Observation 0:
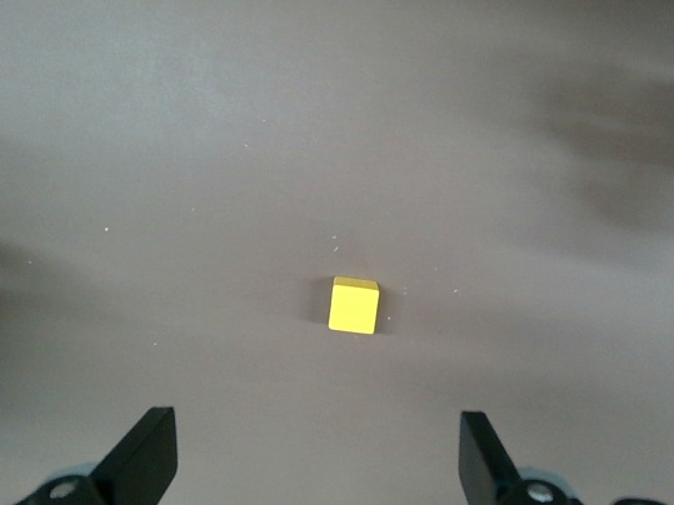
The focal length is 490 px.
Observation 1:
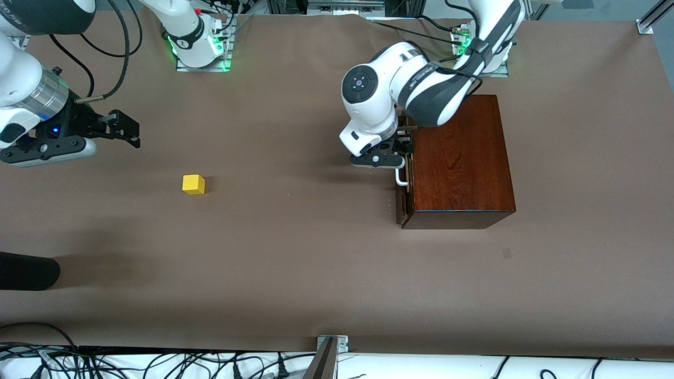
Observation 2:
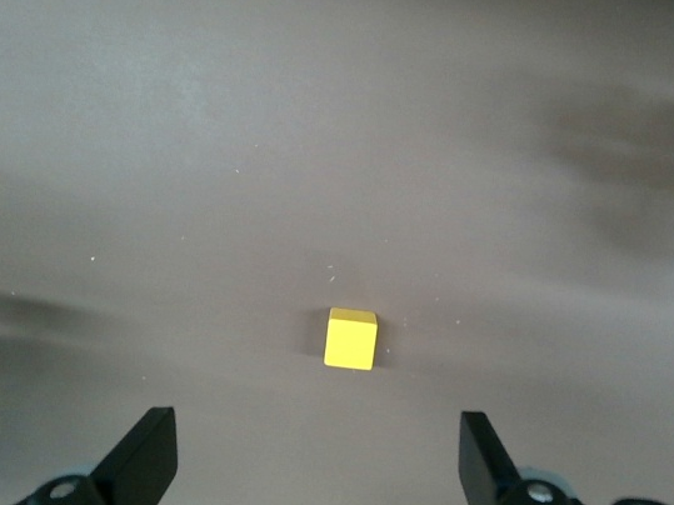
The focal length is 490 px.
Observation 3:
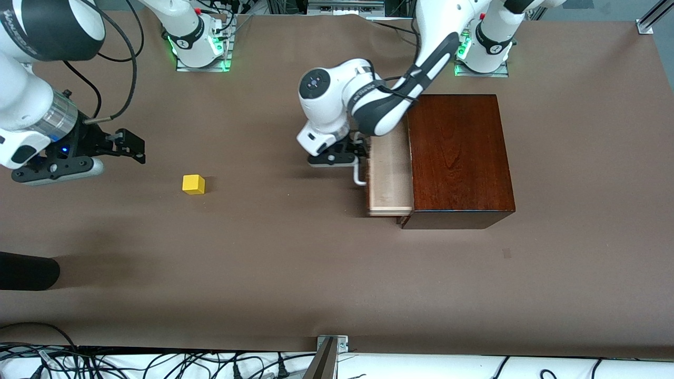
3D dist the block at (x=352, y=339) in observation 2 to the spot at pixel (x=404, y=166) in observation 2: 0.191 meters.
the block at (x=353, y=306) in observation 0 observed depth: 0.526 meters.
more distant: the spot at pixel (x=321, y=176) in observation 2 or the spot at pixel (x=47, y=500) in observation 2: The spot at pixel (x=321, y=176) in observation 2.
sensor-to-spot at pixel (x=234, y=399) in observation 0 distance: 0.601 meters.
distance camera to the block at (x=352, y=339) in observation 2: 0.499 meters.
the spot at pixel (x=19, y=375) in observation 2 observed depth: 0.577 meters.
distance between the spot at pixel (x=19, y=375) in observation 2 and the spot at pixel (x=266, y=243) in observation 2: 0.335 meters.
